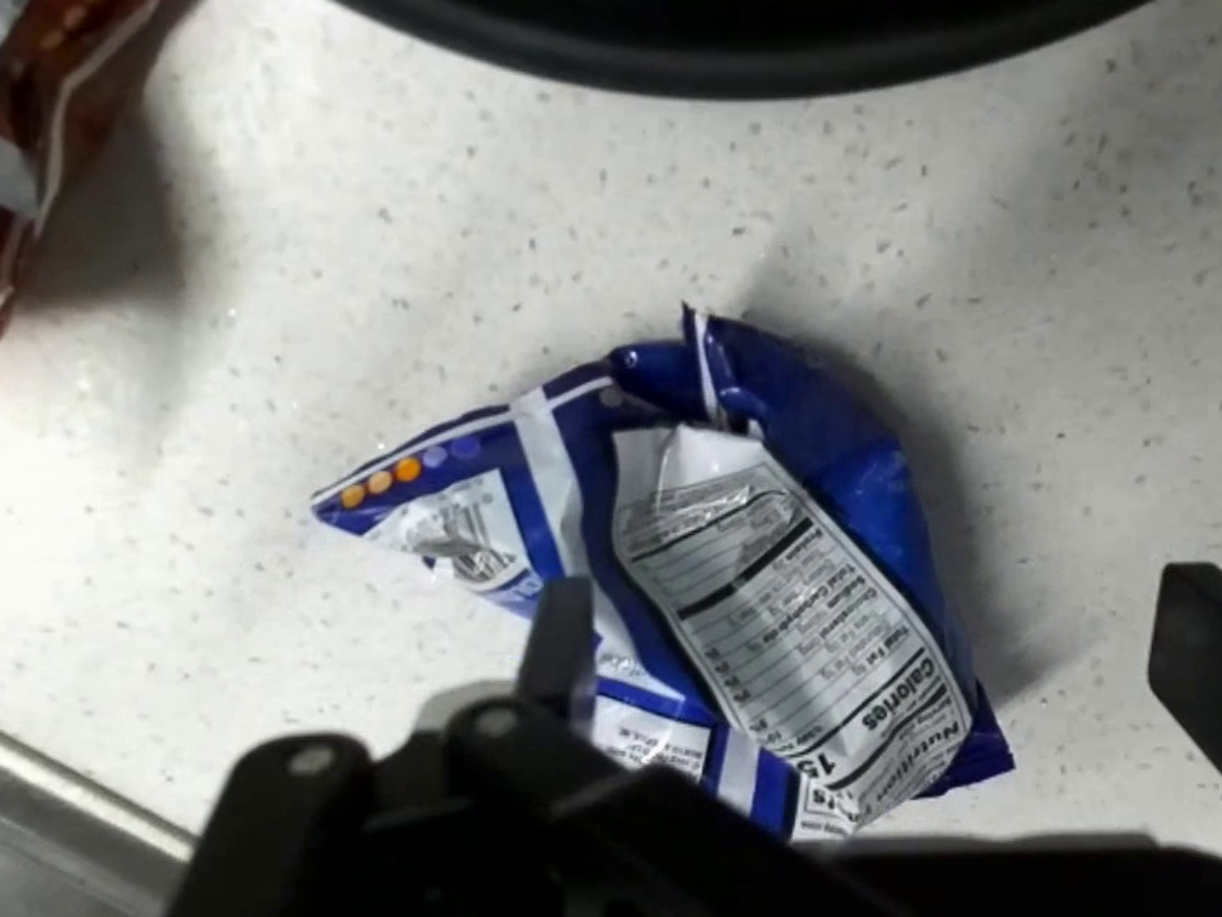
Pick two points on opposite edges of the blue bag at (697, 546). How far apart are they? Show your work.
Actual span ≈ 14.2 cm
Endpoints: (517, 399), (980, 778)
Apparent span = √((980 - 517)² + (778 - 399)²) = 598 px
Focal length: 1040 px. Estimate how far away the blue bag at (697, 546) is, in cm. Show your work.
Distance from the camera = focal length × actual span / apparent span = 1040 × 14.2 / 598 = 24.7 cm
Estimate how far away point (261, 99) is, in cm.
22.6
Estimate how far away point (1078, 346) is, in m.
0.240
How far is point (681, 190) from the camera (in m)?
0.229
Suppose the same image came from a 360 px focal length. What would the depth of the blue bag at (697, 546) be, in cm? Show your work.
Distance from the camera = focal length × actual span / apparent span = 360 × 14.2 / 598 = 8.5 cm
